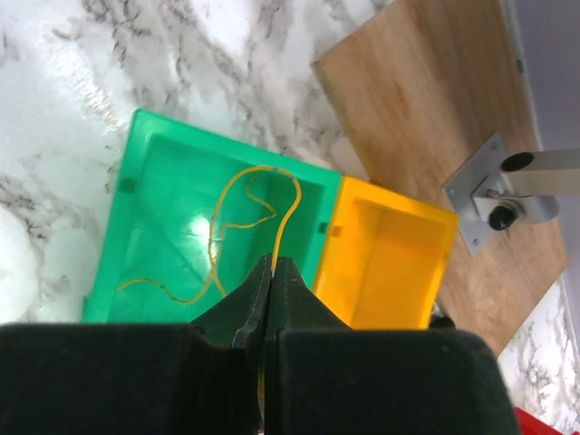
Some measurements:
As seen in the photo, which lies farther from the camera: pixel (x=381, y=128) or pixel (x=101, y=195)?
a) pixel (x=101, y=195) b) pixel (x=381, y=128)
b)
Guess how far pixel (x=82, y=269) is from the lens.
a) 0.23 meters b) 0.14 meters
a)
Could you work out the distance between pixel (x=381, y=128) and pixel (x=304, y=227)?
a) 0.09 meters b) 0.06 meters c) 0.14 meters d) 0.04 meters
c)
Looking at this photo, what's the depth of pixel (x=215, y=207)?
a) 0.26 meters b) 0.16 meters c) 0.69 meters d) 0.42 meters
a)
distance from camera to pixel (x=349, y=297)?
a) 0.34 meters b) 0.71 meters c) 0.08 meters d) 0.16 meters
a)
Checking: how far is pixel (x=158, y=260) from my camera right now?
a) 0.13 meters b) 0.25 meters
b)
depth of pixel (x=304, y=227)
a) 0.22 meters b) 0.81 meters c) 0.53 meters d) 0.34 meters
a)
